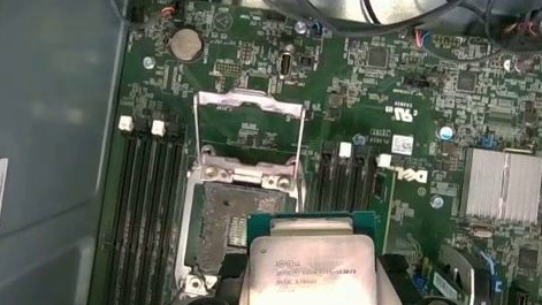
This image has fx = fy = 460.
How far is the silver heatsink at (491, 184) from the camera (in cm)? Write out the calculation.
True size ≈ 4.6 cm
Edges: (465, 182), (540, 189)
Apparent size = sqrt((540 - 465)^2 + (189 - 182)^2) = 75 px
Depth = focal length * true size / apparent size = 460 * 4.6 / 75 = 28.2 cm
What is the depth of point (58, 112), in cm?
22.8
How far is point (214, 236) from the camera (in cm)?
28.7
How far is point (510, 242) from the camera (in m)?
0.29
